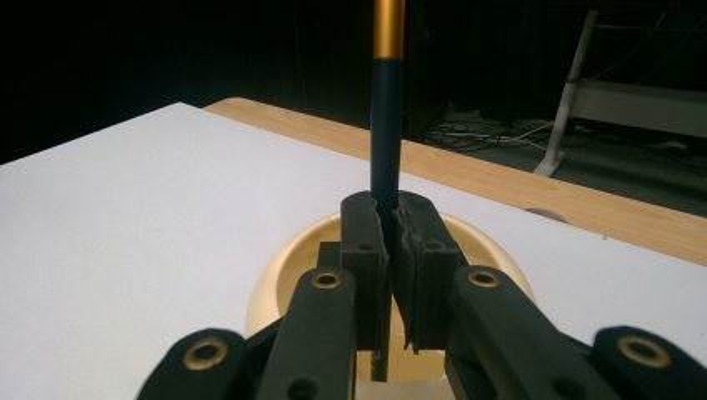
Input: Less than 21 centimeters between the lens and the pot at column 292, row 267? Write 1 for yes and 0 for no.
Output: 1
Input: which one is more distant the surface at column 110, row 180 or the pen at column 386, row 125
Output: The surface at column 110, row 180.
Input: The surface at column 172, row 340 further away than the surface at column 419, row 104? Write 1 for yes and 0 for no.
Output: 0
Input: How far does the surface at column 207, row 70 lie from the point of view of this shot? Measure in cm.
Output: 117.9 centimeters.
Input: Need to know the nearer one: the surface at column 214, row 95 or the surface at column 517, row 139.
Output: The surface at column 214, row 95.
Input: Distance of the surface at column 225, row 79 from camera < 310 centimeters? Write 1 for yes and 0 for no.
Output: 1
